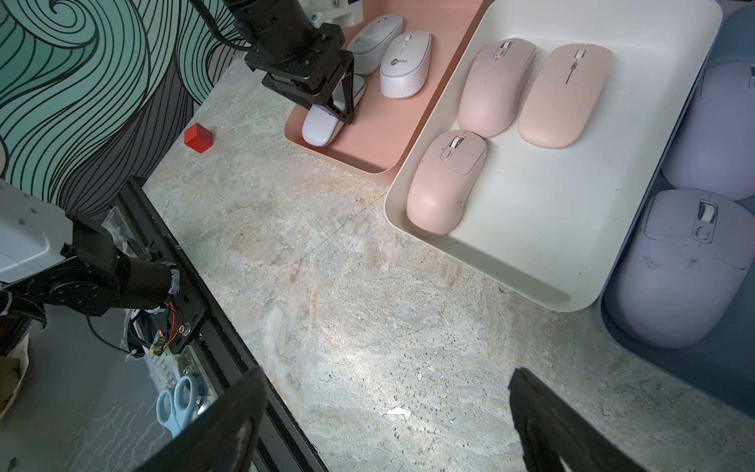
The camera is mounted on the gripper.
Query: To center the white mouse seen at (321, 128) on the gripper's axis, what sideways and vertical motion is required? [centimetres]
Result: The sideways and vertical offset from the gripper's axis to the white mouse seen at (321, 128) is 8.5 cm to the left and 4.7 cm up.
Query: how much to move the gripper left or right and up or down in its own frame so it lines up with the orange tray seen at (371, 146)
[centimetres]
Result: The sideways and vertical offset from the gripper's axis to the orange tray seen at (371, 146) is 1.8 cm to the left and 2.8 cm up.
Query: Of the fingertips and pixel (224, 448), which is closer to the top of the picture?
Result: The fingertips are nearer the top of the picture than pixel (224, 448).
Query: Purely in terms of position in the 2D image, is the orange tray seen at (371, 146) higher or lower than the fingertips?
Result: In the 2D image, the orange tray seen at (371, 146) appears higher than the fingertips.
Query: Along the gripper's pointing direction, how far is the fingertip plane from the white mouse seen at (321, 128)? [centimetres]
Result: Still 31.2 cm.
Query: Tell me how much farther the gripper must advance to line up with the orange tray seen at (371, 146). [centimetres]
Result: Looks like 29.6 cm.
